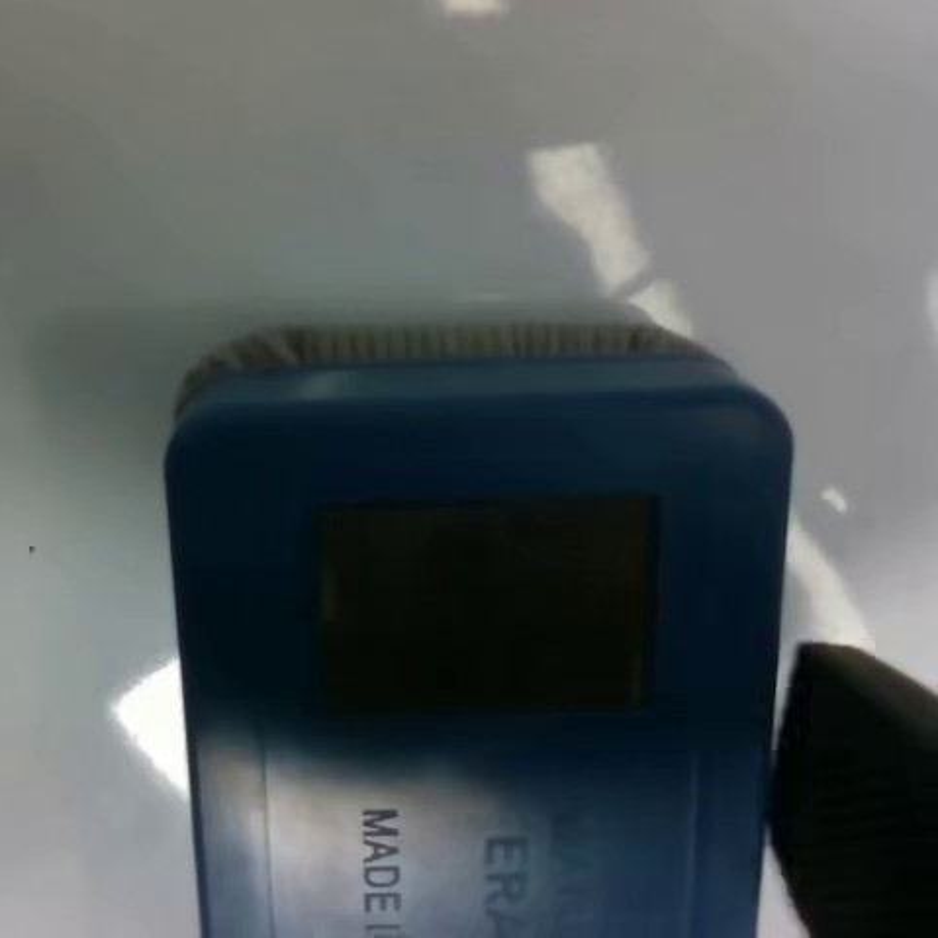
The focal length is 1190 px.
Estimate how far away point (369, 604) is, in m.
0.107
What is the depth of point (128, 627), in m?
0.135
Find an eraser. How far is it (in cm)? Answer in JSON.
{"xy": [480, 625], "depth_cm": 10.7}
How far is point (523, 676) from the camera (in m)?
0.108
